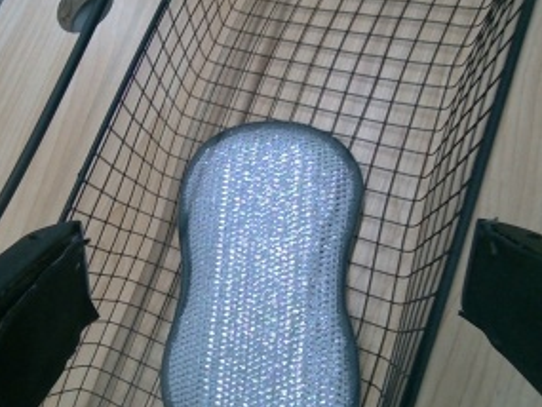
From the lens, point 153,400 is about 9 inches away.
Taking depth into account, point 116,303 and point 149,400 are 2 inches apart.
The camera is separated from point 128,164 by 10 inches.
Looking through the camera, point 149,400 is about 9 inches away.
Point 193,156 lies at a distance from point 145,379 of about 5 inches.
